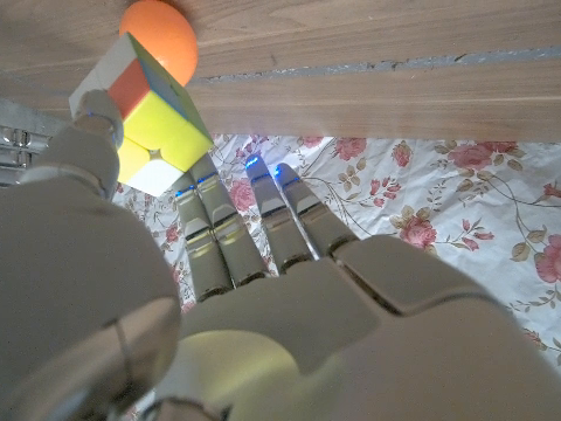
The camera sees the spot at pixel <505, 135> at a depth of 0.47 m.
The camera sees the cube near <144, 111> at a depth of 0.11 m.
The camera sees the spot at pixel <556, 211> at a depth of 0.46 m.
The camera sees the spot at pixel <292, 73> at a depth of 0.35 m.
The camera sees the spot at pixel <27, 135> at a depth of 0.26 m.
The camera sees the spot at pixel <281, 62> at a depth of 0.33 m.
